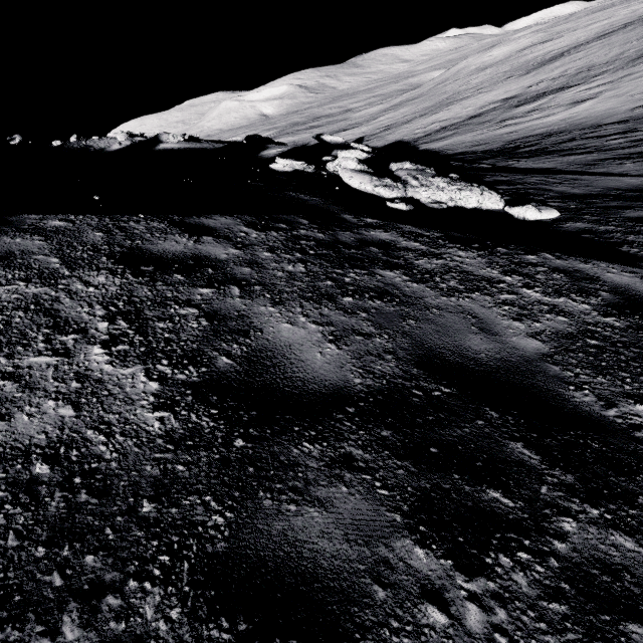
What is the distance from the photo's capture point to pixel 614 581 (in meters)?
1.44

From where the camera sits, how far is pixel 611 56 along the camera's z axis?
2834 cm

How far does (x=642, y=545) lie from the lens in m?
1.58

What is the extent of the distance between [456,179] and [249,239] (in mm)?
6283

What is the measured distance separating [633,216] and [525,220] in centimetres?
188

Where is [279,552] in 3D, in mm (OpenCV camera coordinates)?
(-188, 1038, 1447)

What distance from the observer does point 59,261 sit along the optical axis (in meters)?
3.25

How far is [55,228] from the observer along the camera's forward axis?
384cm

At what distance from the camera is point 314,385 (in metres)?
2.34

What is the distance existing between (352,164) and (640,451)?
7.27 m

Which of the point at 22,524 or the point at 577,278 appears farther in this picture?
the point at 577,278

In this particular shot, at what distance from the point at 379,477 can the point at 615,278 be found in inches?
170

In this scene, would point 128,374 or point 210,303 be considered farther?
point 210,303

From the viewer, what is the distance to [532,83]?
106ft

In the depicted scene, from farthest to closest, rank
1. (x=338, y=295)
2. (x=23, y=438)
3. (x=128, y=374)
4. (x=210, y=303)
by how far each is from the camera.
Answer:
(x=338, y=295) → (x=210, y=303) → (x=128, y=374) → (x=23, y=438)

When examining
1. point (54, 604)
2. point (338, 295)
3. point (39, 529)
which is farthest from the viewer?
point (338, 295)

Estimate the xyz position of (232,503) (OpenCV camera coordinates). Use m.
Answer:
(-0.45, 0.92, 1.61)

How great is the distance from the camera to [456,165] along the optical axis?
13281mm

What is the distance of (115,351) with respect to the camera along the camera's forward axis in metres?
2.39

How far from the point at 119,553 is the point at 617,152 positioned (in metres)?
18.1

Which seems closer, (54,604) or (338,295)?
(54,604)

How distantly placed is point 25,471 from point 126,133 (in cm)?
2957

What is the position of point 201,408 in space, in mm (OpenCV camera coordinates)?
(-780, 565, 2090)
